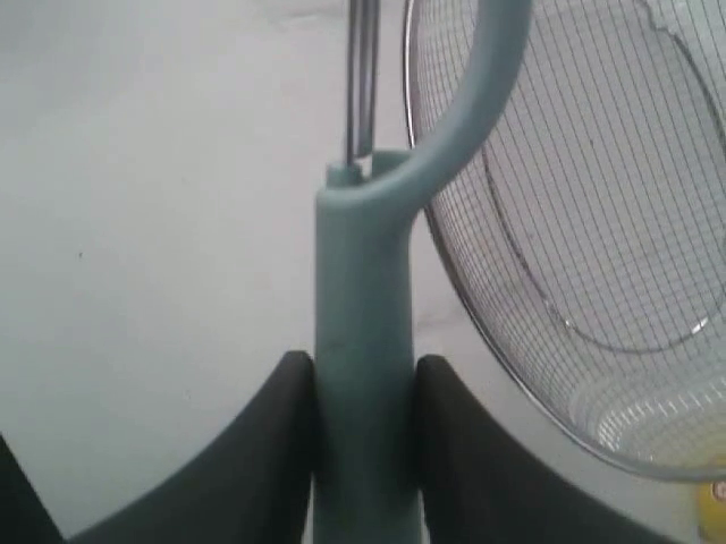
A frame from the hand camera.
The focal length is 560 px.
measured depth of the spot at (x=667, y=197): 307 mm
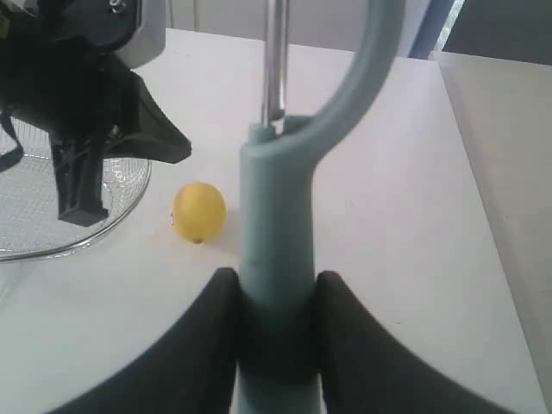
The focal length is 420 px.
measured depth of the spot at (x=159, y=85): 628 mm
